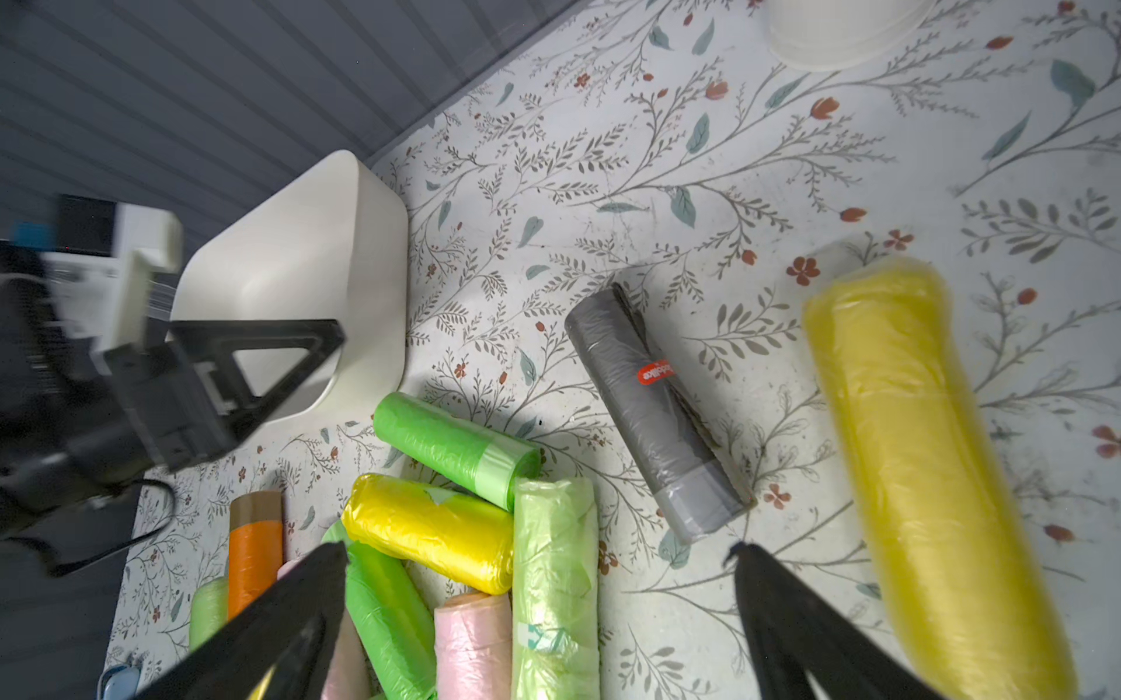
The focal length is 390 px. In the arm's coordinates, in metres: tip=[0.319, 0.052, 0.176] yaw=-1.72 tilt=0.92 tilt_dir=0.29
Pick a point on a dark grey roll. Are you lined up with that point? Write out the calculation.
Dark grey roll: at (655, 419)
Spot straight below the gripper: (669, 528)
Gap right in the image ≈ -0.001 m
Gap up in the image ≈ 0.052 m
Image right, in the arm's axes = (cos(yaw), sin(yaw)) = (cos(-1.72), sin(-1.72)) = (-0.149, -0.989)
Image up, in the arm's axes = (-sin(yaw), cos(yaw)) = (0.989, -0.149)
Move = gap right × image right + gap up × image up = -0.001 × (-0.149, -0.989) + 0.052 × (0.989, -0.149) = (0.052, -0.007) m
New position = tip + move = (0.319, 0.052) + (0.052, -0.007) = (0.371, 0.045) m
Length of the move = √(0.052² + (-0.007)²) = 0.052 m
Lined up (within 0.02 m)? 0.052 ≥ 0.02, so no
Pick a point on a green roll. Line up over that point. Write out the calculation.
Green roll: at (480, 458)
Spot straight below the gripper: (669, 528)
Gap right in the image ≈ -0.124 m
Gap up in the image ≈ 0.037 m
Image right, in the arm's axes = (cos(yaw), sin(yaw)) = (cos(-1.72), sin(-1.72)) = (-0.149, -0.989)
Image up, in the arm's axes = (-sin(yaw), cos(yaw)) = (0.989, -0.149)
Move = gap right × image right + gap up × image up = -0.124 × (-0.149, -0.989) + 0.037 × (0.989, -0.149) = (0.055, 0.117) m
New position = tip + move = (0.319, 0.052) + (0.055, 0.117) = (0.374, 0.169) m
Length of the move = √(0.055² + 0.117²) = 0.129 m
Lined up before moving (within 0.02 m)? 0.129 ≥ 0.02, so no
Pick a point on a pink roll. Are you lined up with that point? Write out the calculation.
Pink roll: at (473, 618)
Spot straight below the gripper: (669, 528)
Gap right in the image ≈ -0.123 m
Gap up in the image ≈ -0.054 m
Image right, in the arm's axes = (cos(yaw), sin(yaw)) = (cos(-1.72), sin(-1.72)) = (-0.149, -0.989)
Image up, in the arm's axes = (-sin(yaw), cos(yaw)) = (0.989, -0.149)
Move = gap right × image right + gap up × image up = -0.123 × (-0.149, -0.989) + (-0.054) × (0.989, -0.149) = (-0.035, 0.130) m
New position = tip + move = (0.319, 0.052) + (-0.035, 0.130) = (0.284, 0.182) m
Length of the move = √((-0.035)² + 0.130²) = 0.135 m
Lined up (within 0.02 m)? 0.135 ≥ 0.02, so no
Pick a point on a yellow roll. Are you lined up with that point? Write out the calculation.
Yellow roll: at (434, 526)
Spot straight below the gripper: (669, 528)
Gap right in the image ≈ -0.156 m
Gap up in the image ≈ -0.005 m
Image right, in the arm's axes = (cos(yaw), sin(yaw)) = (cos(-1.72), sin(-1.72)) = (-0.149, -0.989)
Image up, in the arm's axes = (-sin(yaw), cos(yaw)) = (0.989, -0.149)
Move = gap right × image right + gap up × image up = -0.156 × (-0.149, -0.989) + (-0.005) × (0.989, -0.149) = (0.018, 0.155) m
New position = tip + move = (0.319, 0.052) + (0.018, 0.155) = (0.337, 0.207) m
Length of the move = √(0.018² + 0.155²) = 0.156 m
Lined up (within 0.02 m)? 0.156 ≥ 0.02, so no
